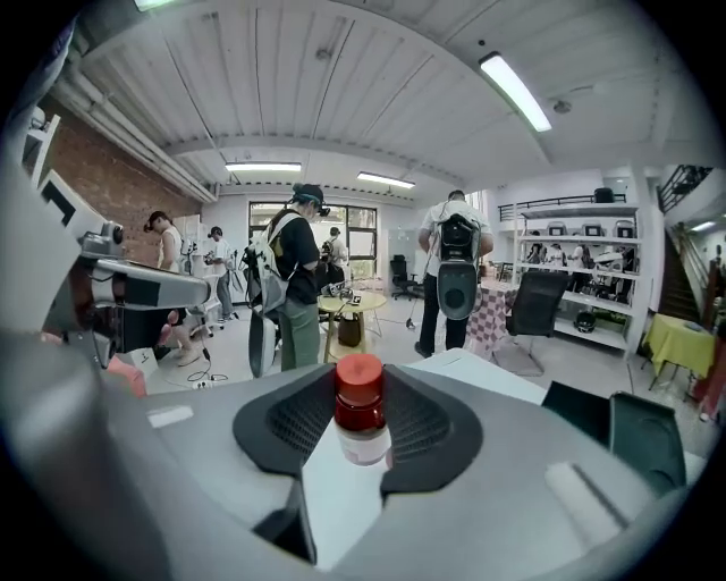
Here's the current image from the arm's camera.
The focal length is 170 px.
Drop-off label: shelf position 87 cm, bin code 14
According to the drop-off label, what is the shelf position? The shelf position is 87 cm.
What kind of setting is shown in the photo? An indoor workshop or lab
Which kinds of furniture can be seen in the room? Tables, chairs and shelves
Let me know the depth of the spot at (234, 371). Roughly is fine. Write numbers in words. One hundred forty-eight centimetres.
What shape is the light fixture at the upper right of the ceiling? Long and rectangular
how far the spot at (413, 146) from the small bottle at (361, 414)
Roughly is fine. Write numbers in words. Three hundred thirty-eight centimetres.
